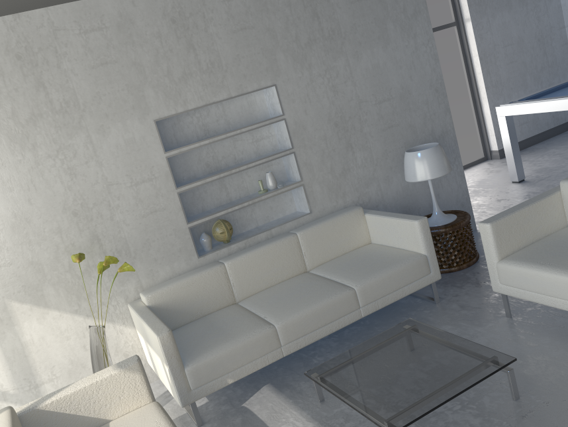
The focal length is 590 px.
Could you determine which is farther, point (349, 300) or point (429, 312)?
point (429, 312)

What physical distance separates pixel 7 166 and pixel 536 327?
3.20m

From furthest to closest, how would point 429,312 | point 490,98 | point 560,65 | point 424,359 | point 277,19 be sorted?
point 560,65 → point 490,98 → point 277,19 → point 429,312 → point 424,359

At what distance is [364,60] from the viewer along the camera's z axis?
14.8 feet

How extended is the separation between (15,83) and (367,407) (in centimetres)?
269

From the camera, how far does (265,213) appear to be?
4.49 metres

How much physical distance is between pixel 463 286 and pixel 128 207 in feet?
7.68

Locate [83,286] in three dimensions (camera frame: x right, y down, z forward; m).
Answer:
(-1.28, 0.47, 3.73)

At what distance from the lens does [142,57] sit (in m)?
3.77

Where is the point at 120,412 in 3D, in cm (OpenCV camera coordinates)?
(-80, 97, 286)

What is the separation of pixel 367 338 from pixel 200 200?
1519 mm

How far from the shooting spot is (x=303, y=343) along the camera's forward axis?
3511mm

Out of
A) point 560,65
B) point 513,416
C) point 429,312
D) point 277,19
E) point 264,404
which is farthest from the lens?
point 560,65

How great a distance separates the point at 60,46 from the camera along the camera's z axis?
3547mm

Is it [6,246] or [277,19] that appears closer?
[6,246]

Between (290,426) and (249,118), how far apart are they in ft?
7.39

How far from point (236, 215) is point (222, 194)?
19cm

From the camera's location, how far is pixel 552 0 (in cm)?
760

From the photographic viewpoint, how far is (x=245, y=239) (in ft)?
13.7

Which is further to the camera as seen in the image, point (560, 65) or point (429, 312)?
point (560, 65)

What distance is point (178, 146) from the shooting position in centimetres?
414

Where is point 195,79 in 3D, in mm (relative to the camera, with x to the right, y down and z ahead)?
(-598, -903, 3940)

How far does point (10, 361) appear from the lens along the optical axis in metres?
3.57
